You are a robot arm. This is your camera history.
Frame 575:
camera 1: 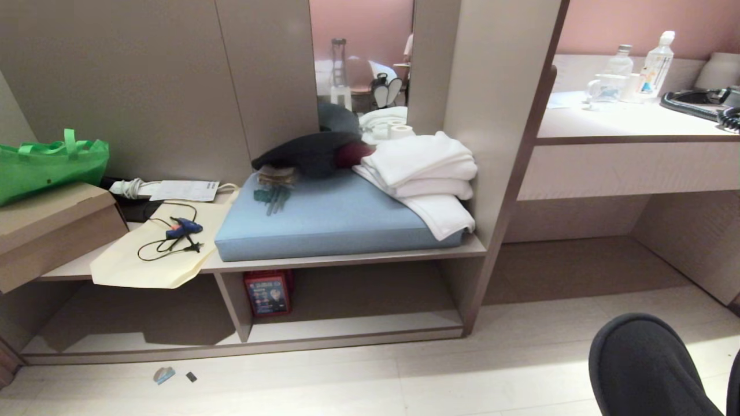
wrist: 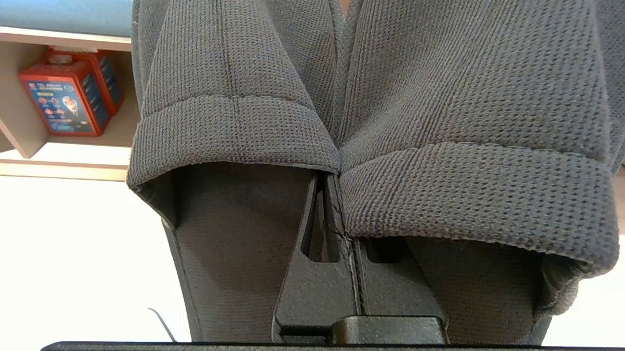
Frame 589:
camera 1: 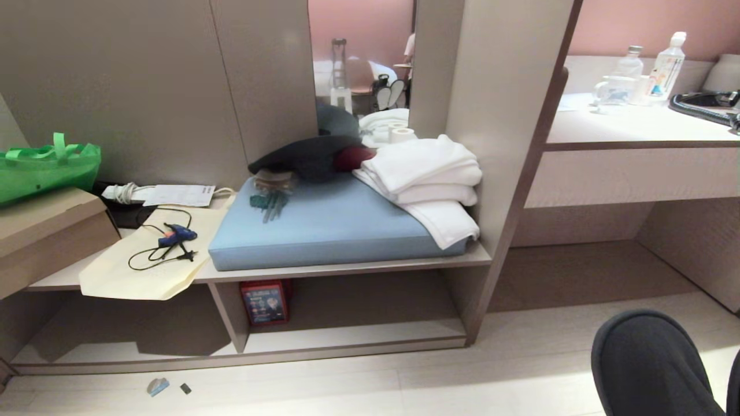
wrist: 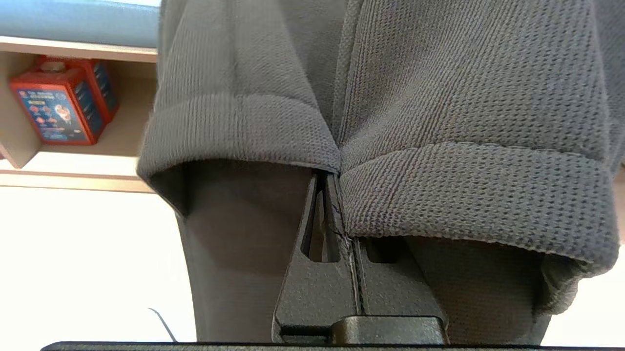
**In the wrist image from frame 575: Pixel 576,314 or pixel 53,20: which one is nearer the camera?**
Pixel 53,20.

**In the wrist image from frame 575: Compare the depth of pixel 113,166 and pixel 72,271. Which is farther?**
Pixel 113,166.

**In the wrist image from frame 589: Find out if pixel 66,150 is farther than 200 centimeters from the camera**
No.

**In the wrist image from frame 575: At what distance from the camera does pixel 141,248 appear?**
About 78.5 centimeters.

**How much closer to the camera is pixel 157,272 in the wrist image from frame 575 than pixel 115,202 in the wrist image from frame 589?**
12.2 centimeters.

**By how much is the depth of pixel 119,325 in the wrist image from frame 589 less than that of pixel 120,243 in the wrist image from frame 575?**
12.6 centimeters.

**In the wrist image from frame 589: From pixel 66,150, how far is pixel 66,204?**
About 15.8 centimeters.

